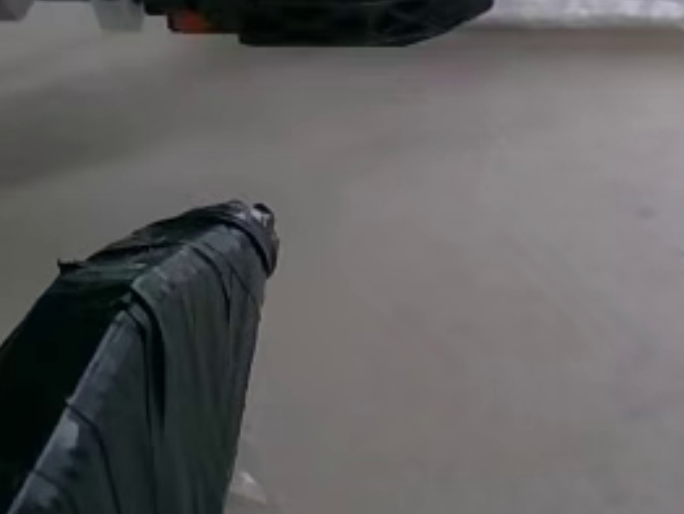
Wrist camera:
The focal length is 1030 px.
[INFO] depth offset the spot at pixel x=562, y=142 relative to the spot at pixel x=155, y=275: 9 inches.
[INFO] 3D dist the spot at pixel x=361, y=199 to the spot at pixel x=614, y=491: 5 inches.
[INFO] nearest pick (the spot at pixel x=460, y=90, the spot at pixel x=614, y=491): The spot at pixel x=614, y=491.
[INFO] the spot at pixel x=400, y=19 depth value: 12 inches.
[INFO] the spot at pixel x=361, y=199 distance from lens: 12 inches.
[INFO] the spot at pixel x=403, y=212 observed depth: 11 inches.
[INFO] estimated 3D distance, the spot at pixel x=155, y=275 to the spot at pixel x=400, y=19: 10 inches.
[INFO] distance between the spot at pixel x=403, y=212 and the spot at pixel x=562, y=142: 2 inches.
